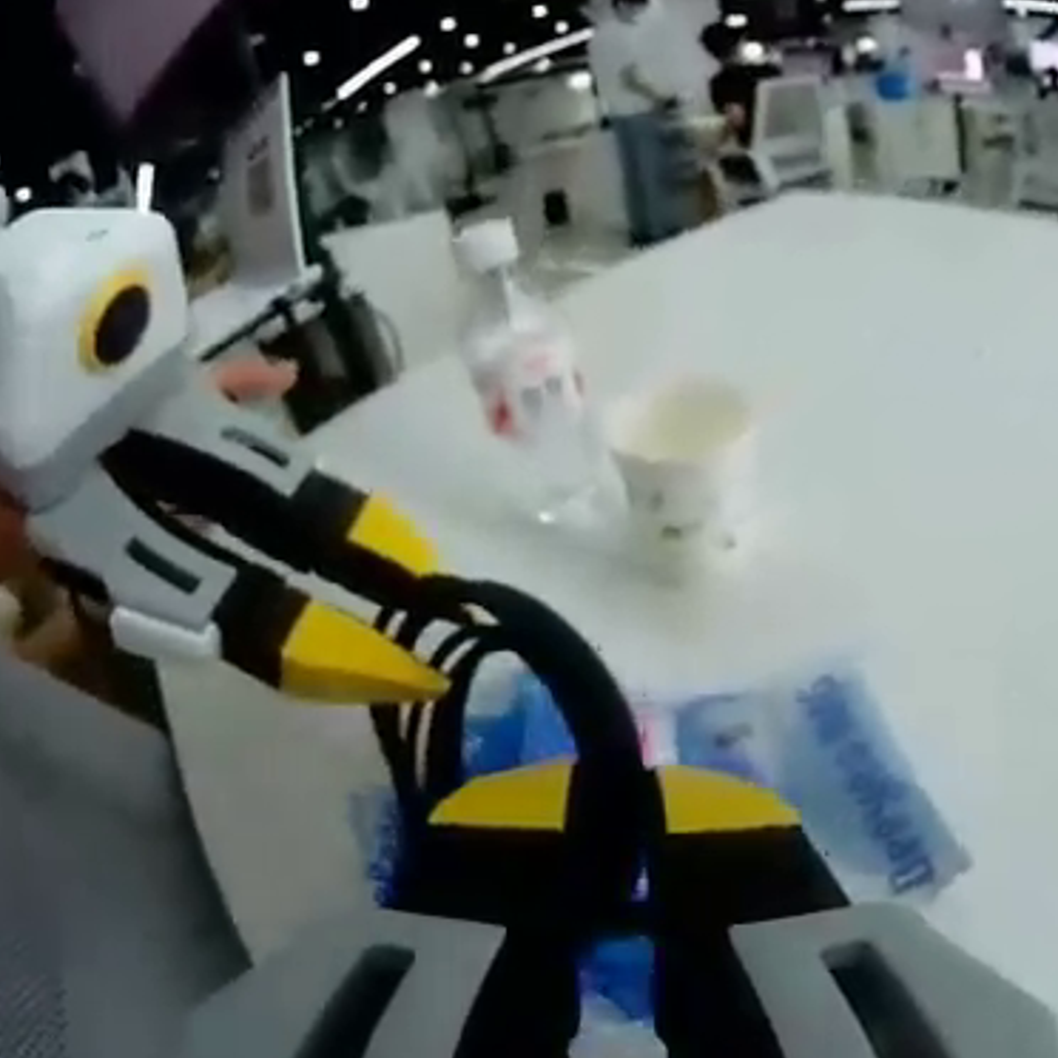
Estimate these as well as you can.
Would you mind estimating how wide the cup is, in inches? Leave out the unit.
2.4
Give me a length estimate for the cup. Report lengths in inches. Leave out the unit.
3.7
